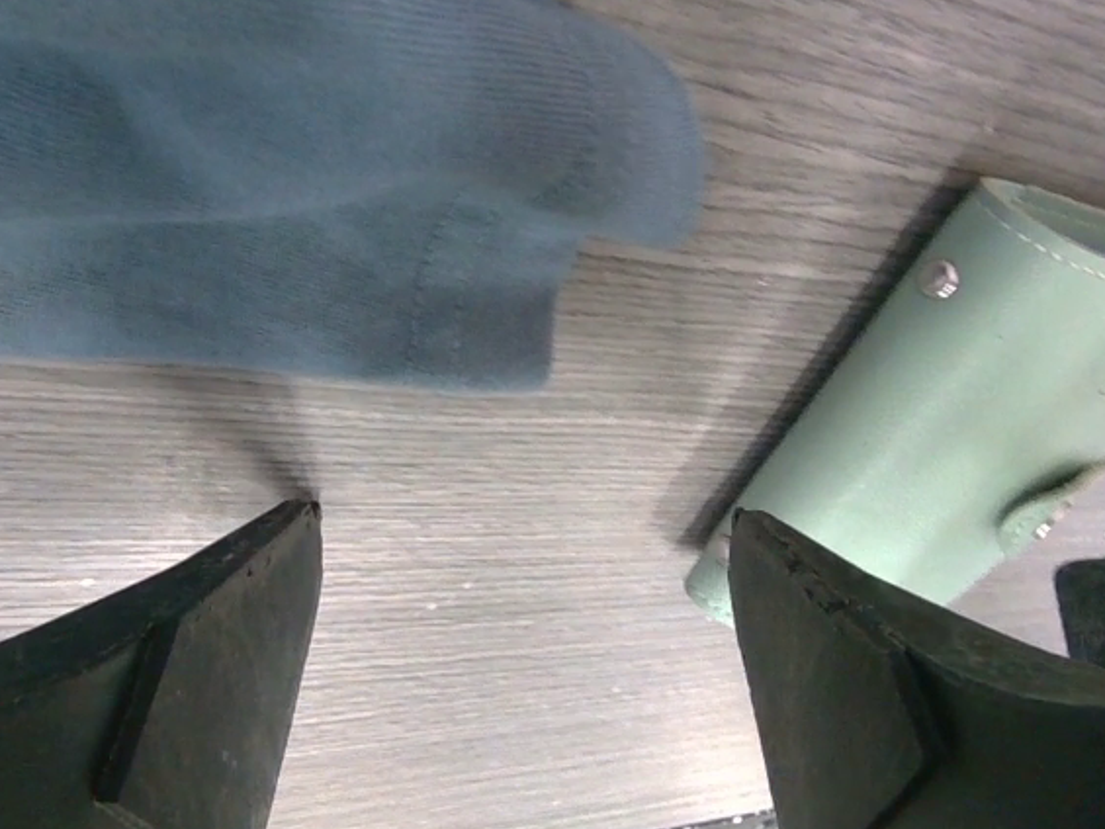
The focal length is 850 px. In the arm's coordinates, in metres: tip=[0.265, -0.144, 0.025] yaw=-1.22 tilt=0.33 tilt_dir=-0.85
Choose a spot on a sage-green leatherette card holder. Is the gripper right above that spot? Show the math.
Sage-green leatherette card holder: pixel (1045, 339)
Where the gripper would land: (501, 465)
Offset right in the picture ~ 0.084 m
Offset up in the picture ~ 0.032 m
Picture right, in the arm's axes = (cos(yaw), sin(yaw)) = (cos(-1.22), sin(-1.22)) = (0.344, -0.939)
Picture up, in the arm's axes = (-sin(yaw), cos(yaw)) = (0.939, 0.344)
Move = offset right * picture right + offset up * picture up = 0.084 * (0.344, -0.939) + 0.032 * (0.939, 0.344) = (0.059, -0.068) m
Target = tip + move = (0.265, -0.144) + (0.059, -0.068) = (0.324, -0.212) m
Length of the move = sqrt(0.059**2 + (-0.068)**2) = 0.090 m
Lined up (within 0.02 m)? 0.090 >= 0.02, so no
